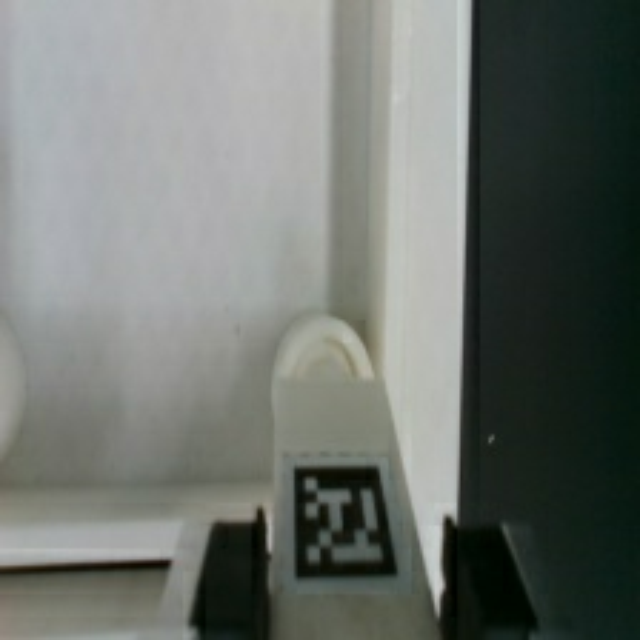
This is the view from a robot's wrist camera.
* **camera depth of the point at 344,187:** 0.168 m
* **the point at 618,392 range from camera:** 0.195 m
* **depth at the point at 570,252:** 0.188 m
* **the rounded white lip seen at 324,355 range from camera:** 0.154 m
* **the point at 570,252 to the rounded white lip seen at 324,355 dist:** 0.110 m
* **estimated depth of the point at 67,310:** 0.153 m
* **the point at 330,115 depth from viewpoint:** 0.167 m
